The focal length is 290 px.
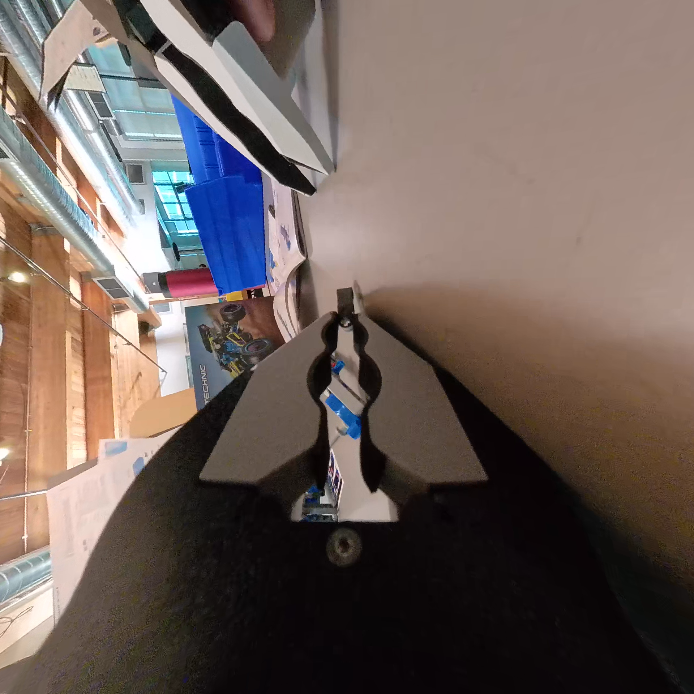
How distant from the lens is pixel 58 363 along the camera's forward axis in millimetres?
3800

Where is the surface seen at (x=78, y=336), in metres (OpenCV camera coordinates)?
(-4.396, -0.168, 4.762)

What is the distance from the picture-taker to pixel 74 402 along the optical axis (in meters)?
4.425

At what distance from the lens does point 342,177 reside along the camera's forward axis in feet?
0.480

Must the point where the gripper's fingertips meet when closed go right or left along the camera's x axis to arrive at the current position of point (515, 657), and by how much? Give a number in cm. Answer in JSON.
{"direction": "right", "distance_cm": 2.3}

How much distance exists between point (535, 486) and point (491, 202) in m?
0.065

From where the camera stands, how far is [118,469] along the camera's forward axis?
517 millimetres

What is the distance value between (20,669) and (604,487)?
1.098 metres

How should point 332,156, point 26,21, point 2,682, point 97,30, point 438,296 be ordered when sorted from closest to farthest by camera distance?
1. point 438,296
2. point 332,156
3. point 2,682
4. point 97,30
5. point 26,21

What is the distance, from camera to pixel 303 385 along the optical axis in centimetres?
9.0

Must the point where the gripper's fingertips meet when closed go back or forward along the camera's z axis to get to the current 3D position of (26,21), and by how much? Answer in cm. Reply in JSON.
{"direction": "forward", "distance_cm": 340.4}

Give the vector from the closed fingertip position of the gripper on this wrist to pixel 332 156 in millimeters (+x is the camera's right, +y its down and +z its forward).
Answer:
(-8, -86, 1)

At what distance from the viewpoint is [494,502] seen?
6.1cm

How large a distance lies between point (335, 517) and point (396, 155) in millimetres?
346

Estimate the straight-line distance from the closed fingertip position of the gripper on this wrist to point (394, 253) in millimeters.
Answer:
49

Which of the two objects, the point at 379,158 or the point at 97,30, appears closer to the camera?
the point at 379,158

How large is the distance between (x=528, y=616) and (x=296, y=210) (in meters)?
0.261

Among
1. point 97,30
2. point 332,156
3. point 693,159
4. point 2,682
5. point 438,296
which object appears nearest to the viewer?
point 693,159

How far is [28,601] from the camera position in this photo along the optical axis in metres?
2.342

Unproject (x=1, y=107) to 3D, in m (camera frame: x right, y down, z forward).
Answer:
(-3.132, -2.168, 2.641)

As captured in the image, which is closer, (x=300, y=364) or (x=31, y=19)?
(x=300, y=364)

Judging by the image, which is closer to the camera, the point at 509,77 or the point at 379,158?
the point at 509,77

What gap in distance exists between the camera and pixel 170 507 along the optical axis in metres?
0.059

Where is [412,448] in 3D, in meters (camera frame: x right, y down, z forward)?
(0.016, 0.025, 0.072)

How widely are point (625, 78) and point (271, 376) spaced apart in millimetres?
96

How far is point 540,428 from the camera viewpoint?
0.067m

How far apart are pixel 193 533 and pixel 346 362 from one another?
0.481 ft
